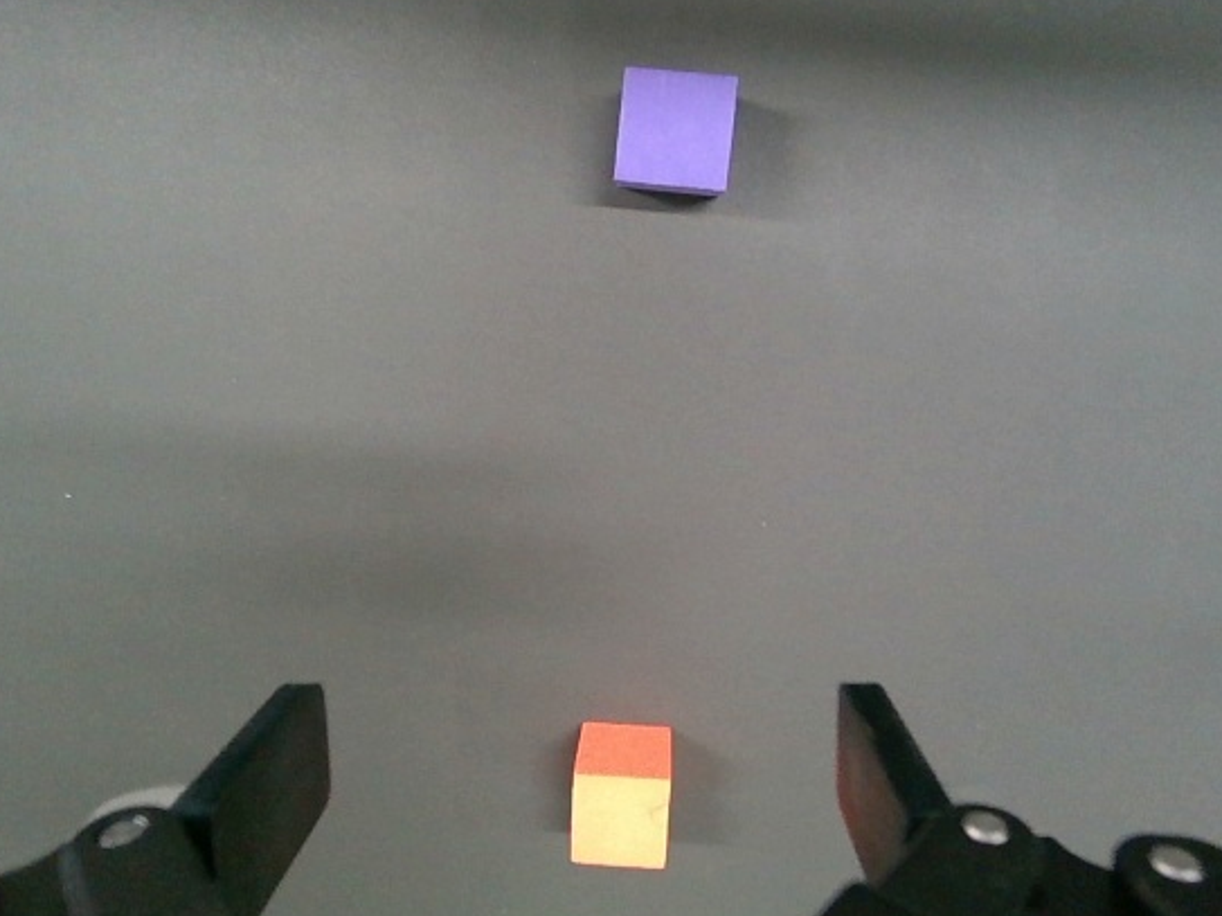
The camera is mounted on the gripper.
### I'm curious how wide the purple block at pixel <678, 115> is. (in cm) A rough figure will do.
About 6cm, judging by the image.

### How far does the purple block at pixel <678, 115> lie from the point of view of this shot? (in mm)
Depth: 464mm.

